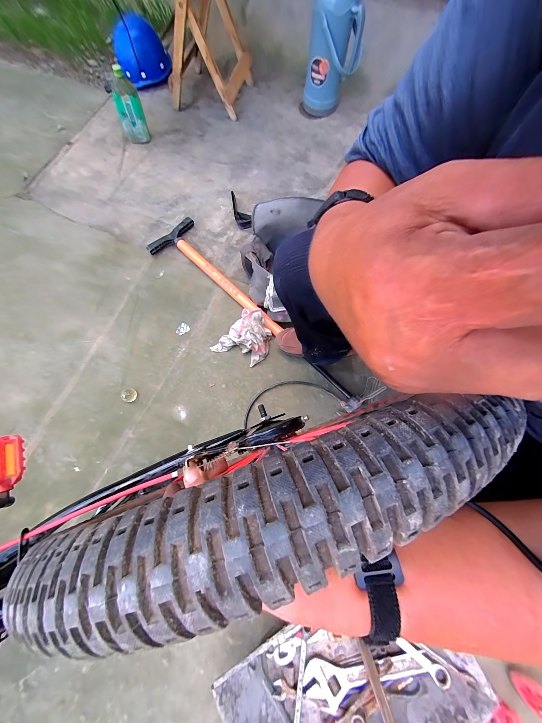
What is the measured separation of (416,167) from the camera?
192 mm

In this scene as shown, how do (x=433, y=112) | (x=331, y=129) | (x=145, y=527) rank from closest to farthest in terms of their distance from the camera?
(x=145, y=527) < (x=433, y=112) < (x=331, y=129)

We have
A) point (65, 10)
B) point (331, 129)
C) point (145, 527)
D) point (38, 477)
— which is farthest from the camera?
point (65, 10)

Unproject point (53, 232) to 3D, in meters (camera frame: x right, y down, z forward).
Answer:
(-0.834, -0.494, 0.929)

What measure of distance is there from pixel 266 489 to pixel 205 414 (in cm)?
66.7

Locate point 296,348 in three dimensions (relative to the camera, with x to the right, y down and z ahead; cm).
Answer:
(7.8, -3.8, 74.0)

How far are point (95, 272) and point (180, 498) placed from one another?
41.62 inches

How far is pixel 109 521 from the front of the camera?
0.12 meters

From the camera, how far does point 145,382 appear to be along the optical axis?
753mm

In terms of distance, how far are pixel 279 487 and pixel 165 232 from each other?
110.8 cm

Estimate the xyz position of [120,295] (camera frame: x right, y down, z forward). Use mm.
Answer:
(-534, -235, 859)

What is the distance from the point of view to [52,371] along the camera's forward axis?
75.9 centimetres

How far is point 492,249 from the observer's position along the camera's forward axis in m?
0.06

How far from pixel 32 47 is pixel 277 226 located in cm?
194.5

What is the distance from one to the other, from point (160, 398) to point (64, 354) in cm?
35.6

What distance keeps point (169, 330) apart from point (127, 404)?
0.867ft

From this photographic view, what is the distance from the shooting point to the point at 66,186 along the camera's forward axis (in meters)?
1.01

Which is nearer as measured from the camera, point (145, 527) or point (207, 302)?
point (145, 527)

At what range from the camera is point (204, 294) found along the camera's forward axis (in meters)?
0.87

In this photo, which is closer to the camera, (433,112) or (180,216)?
(433,112)

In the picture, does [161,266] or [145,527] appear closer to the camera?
[145,527]

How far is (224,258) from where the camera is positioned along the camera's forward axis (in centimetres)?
89.4

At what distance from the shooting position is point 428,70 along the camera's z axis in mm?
164
